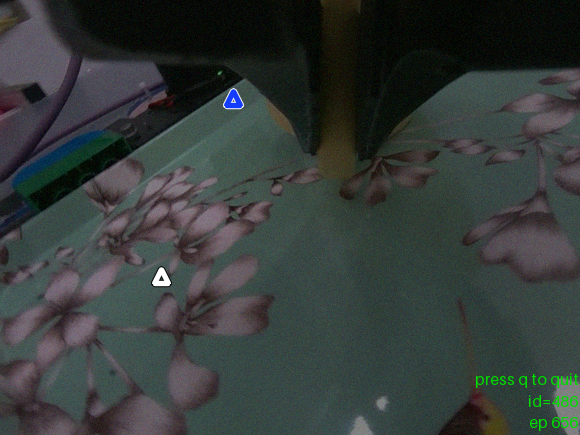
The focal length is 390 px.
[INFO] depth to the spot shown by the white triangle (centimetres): 16.7
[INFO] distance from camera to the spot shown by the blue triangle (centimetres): 29.8
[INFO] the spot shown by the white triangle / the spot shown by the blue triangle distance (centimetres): 17.4
